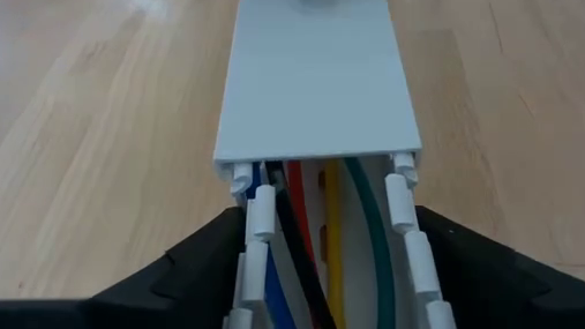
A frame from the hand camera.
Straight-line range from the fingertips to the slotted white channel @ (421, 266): 3 centimetres.
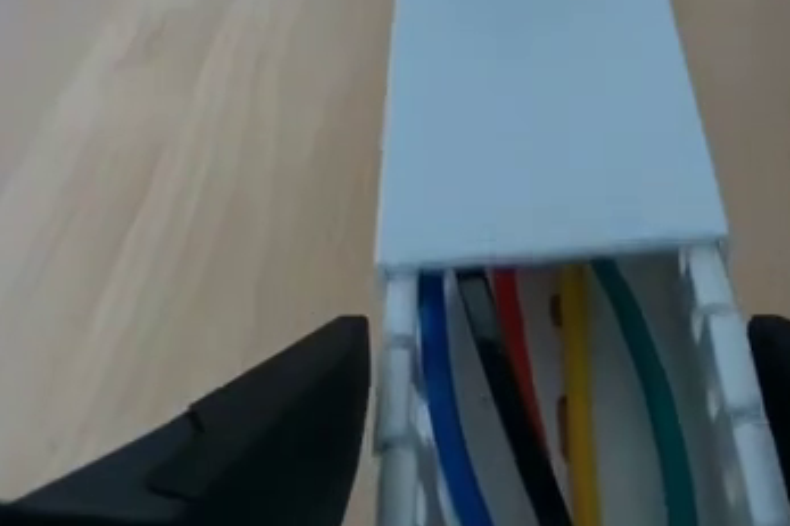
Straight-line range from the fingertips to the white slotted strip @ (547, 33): 5 centimetres.
